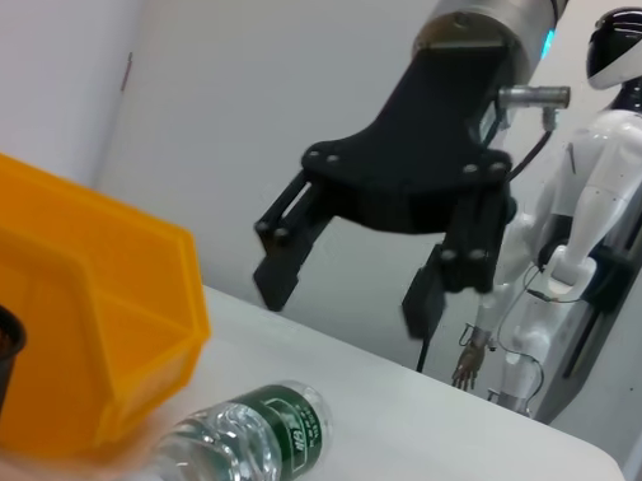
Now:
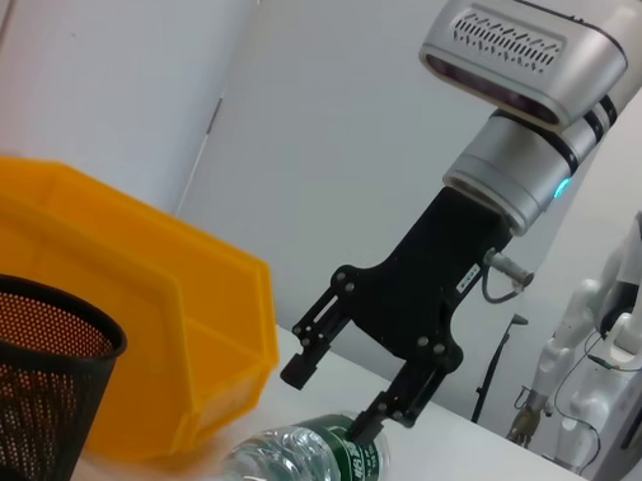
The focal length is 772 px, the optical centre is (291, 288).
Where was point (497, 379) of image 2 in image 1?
[442, 319]
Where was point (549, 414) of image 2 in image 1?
[493, 348]
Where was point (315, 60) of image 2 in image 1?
[230, 6]
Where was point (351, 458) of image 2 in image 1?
[291, 431]
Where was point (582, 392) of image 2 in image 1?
[523, 326]
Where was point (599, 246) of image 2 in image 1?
[533, 180]
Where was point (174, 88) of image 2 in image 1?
[79, 44]
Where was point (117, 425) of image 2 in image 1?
[35, 421]
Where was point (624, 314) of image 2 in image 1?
[560, 247]
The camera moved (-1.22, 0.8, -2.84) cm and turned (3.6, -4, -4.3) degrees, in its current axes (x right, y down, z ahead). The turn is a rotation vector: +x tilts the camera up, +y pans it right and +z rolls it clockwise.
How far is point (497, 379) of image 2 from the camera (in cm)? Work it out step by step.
In image 1: (442, 319)
Lens distortion: small
With the camera's turn undone = (442, 319) rotated by (-3.6, 4, 4.3) degrees = (495, 382)
Shift in y = 382 − 379 = 3 px, too small to triangulate
Estimated depth ≈ 274.7 cm
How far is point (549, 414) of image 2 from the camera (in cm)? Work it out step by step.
In image 1: (493, 348)
Lens distortion: small
With the camera's turn undone = (493, 348) rotated by (-3.6, 4, 4.3) degrees = (546, 416)
Shift in x = 546 − 549 = -3 px, too small to triangulate
Estimated depth ≈ 226.1 cm
